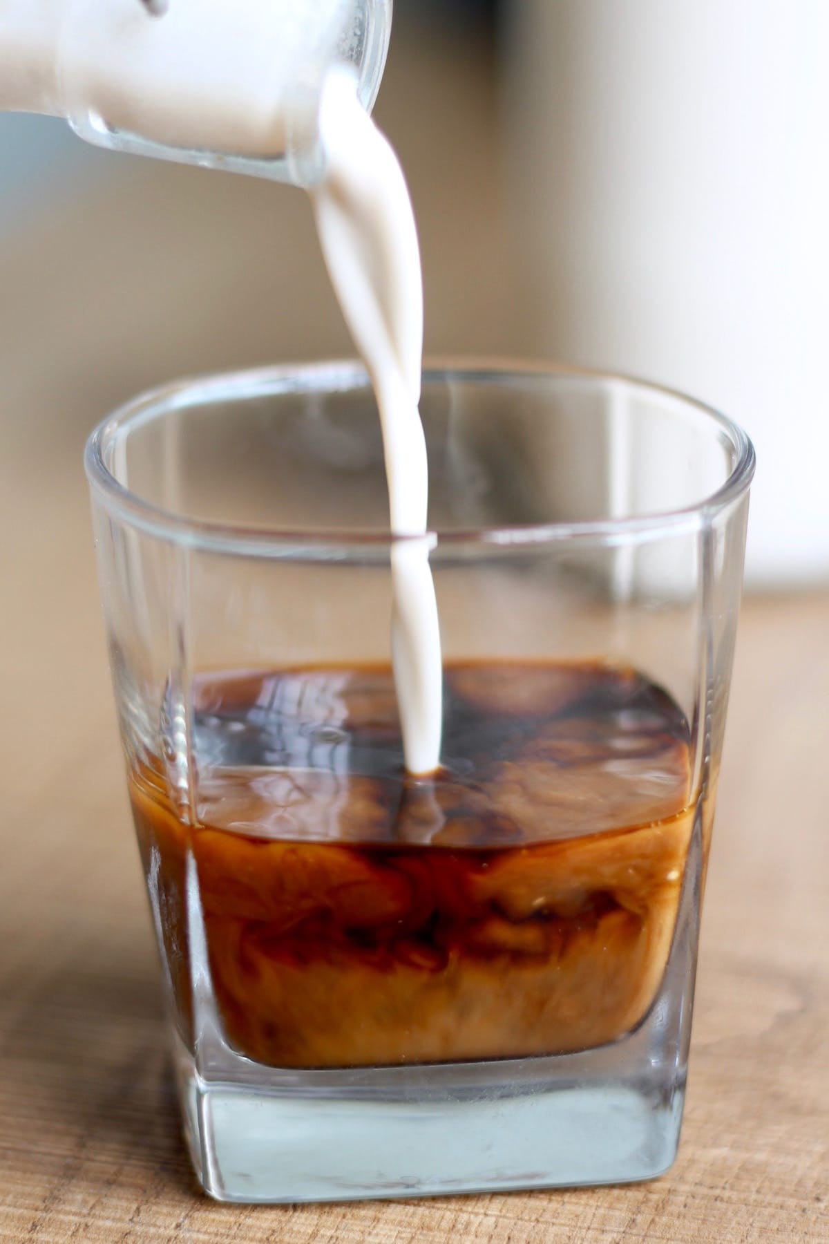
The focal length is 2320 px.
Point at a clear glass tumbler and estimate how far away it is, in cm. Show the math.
Position in the image: (471, 867)
Edges: (427, 376), (434, 1191)
Span in the image = √((434 - 427)² + (1191 - 376)²) = 815 px
Actual span ≈ 10.3 cm
Depth = focal length · actual span / span in the image = 2320 · 10.3 / 815 = 29.3 cm
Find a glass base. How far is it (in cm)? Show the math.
Position in the image: (440, 1105)
Edges: (186, 1135), (682, 1079)
Span in the image = √((682 - 186)² + (1135 - 1079)²) = 499 px
Actual span ≈ 6.4 cm
Depth = focal length · actual span / span in the image = 2320 · 6.4 / 499 = 29.8 cm
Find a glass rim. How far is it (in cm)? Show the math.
Position in the image: (382, 542)
Edges: (83, 458), (749, 473)
Span in the image = √((749 - 83)² + (473 - 458)²) = 666 px
Actual span ≈ 8.0 cm
Depth = focal length · actual span / span in the image = 2320 · 8.0 / 666 = 27.9 cm
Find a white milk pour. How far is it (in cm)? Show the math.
Position in the image: (396, 379)
Edges: (351, 74), (435, 766)
Span in the image = √((435 - 351)² + (766 - 74)²) = 697 px
Actual span ≈ 9.3 cm
Depth = focal length · actual span / span in the image = 2320 · 9.3 / 697 = 31.0 cm
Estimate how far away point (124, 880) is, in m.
0.375
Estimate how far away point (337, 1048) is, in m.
0.293
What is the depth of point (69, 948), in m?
0.358
